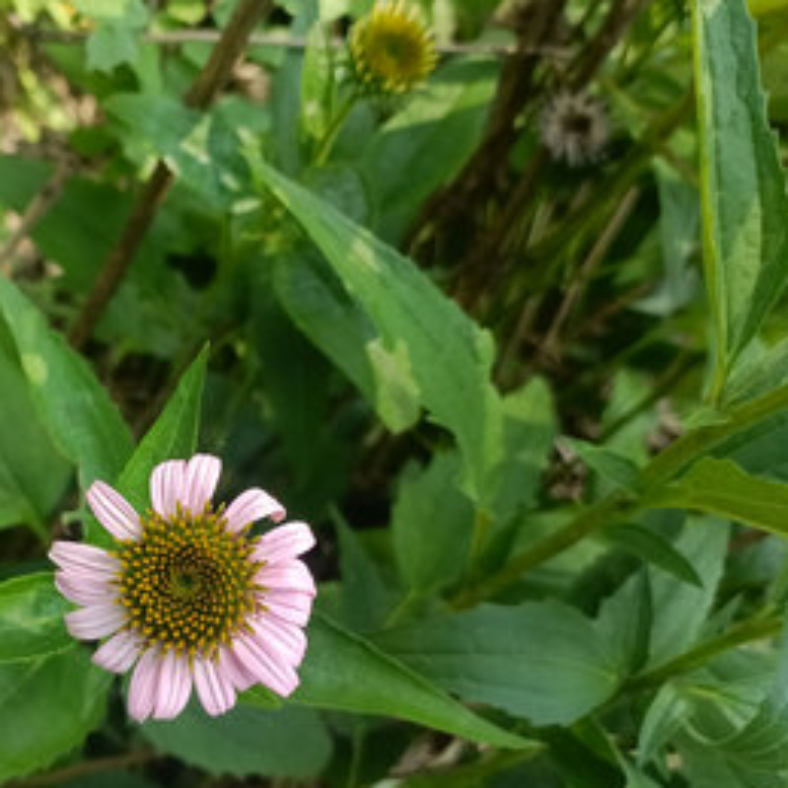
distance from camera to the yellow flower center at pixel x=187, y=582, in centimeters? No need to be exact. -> 40 cm
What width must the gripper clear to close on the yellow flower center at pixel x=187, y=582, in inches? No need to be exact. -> 1 in
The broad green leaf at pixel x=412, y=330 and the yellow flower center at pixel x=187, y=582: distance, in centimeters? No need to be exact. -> 9 cm
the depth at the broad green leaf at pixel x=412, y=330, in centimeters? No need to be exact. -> 44 cm
